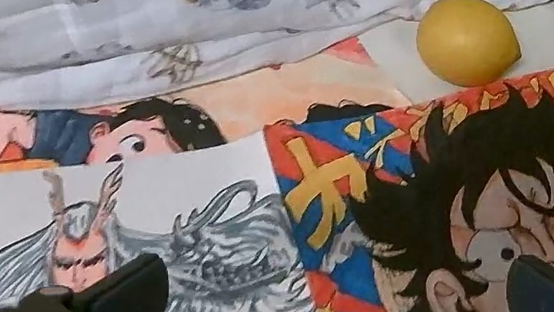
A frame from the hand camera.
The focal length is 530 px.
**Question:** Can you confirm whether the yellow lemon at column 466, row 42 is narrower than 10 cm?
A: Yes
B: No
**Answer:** A: Yes

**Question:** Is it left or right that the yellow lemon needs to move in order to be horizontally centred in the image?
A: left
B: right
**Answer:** A: left

